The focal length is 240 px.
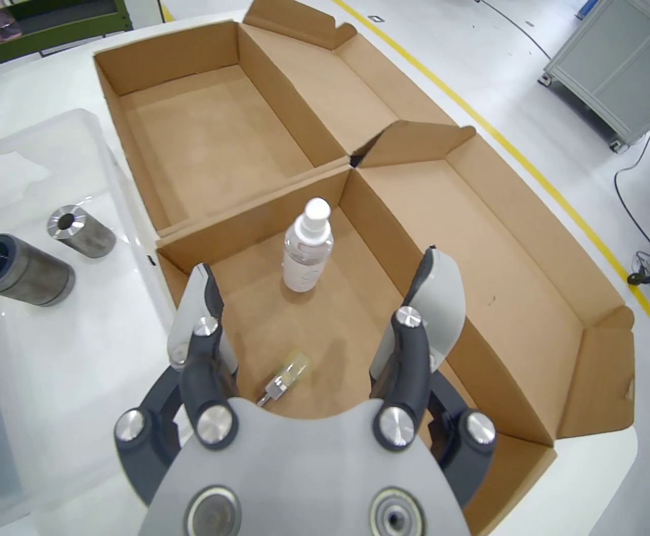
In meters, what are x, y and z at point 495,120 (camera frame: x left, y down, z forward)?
(-1.116, -0.852, 1.409)

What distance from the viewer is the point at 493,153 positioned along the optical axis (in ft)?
1.107

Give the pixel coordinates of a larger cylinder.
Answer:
(33, 271)

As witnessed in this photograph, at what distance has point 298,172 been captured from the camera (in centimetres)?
33.1

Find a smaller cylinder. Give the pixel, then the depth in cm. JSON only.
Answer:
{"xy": [82, 231], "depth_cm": 22.6}

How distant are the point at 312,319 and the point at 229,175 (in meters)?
0.213

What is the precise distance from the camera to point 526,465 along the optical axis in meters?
0.178

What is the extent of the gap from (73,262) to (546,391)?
49.8 centimetres

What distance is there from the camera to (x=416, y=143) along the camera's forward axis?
0.938 feet

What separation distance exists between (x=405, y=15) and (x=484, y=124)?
131.1cm

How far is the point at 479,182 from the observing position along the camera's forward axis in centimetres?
34.4

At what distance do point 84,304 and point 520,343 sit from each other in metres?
0.441

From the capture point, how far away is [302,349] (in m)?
0.247

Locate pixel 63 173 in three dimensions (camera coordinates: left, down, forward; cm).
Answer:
(27.8, -9.3, 25.0)

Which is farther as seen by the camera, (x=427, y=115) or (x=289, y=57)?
(x=427, y=115)

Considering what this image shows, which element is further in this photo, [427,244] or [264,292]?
[264,292]

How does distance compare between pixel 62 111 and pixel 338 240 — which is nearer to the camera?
pixel 338 240

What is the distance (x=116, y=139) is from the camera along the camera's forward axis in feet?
1.067

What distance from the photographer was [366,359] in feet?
0.823
